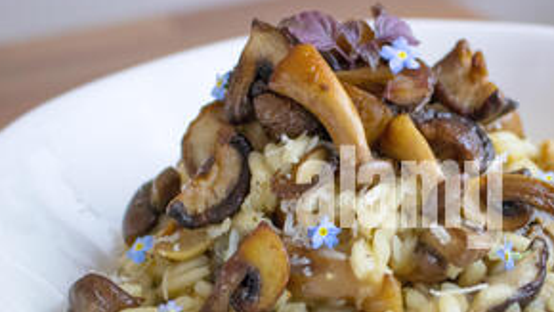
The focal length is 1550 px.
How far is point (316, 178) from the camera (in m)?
0.42
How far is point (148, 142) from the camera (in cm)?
53.4
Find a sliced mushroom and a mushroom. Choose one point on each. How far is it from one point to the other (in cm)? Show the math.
Sliced mushroom: pixel (321, 96), depth ~ 42.9 cm
Mushroom: pixel (551, 207), depth ~ 44.1 cm
Difference across the image ~ 7.1 cm
Depth difference = 44.1 - 42.9 = 1.2 cm
Straight-line distance = sqrt(difference across the image**2 + depth difference**2) = sqrt(7.1**2 + 1.2**2) = 7.2 cm
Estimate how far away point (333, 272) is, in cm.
41.3
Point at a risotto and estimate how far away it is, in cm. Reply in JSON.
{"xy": [360, 213], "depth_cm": 41.4}
